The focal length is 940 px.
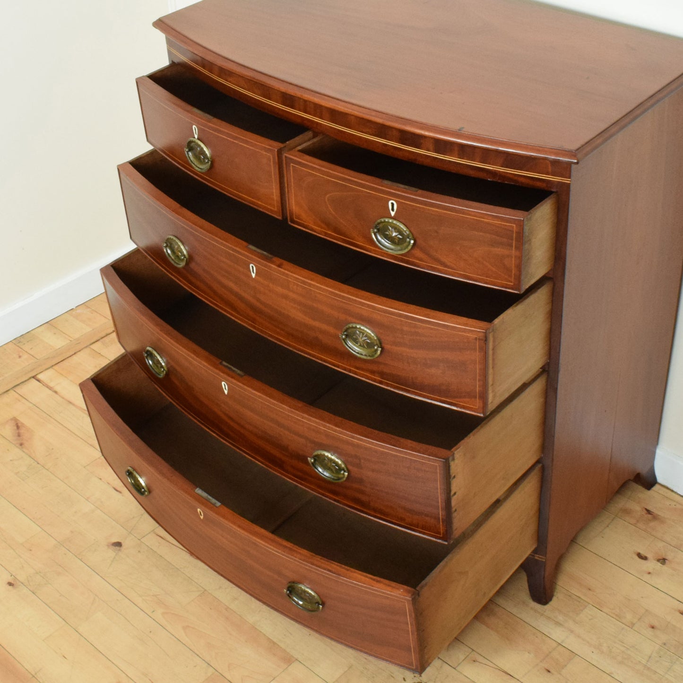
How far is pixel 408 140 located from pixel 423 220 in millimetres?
95

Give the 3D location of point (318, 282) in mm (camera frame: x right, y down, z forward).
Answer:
(-27, -68, 1085)

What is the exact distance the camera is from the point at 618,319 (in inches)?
48.6

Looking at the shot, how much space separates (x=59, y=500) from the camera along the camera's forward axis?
65.0 inches

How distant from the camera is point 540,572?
139 cm

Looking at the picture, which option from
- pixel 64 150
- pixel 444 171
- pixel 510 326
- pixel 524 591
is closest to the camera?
pixel 510 326

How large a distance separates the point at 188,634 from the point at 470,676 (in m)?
0.42

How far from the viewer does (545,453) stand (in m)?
1.24

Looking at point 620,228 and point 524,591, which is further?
point 524,591

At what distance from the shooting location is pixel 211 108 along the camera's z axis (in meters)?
1.39

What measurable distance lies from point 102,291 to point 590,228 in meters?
1.40

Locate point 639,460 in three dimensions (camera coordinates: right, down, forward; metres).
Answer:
(0.48, 0.19, 1.52)

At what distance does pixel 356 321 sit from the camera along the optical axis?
3.52 feet

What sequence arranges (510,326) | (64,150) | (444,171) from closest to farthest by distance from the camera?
(510,326) < (444,171) < (64,150)

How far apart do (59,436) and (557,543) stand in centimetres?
95

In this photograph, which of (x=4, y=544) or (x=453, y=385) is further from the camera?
(x=4, y=544)

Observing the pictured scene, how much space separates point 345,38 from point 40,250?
1.05 m

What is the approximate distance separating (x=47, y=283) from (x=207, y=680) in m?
1.06

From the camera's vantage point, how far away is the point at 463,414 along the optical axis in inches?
50.6

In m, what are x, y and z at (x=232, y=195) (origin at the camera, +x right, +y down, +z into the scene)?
(-0.14, -0.19, 1.23)

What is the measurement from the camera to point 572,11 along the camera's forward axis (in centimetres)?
132

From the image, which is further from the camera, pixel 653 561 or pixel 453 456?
pixel 653 561

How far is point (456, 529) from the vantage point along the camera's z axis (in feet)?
3.67
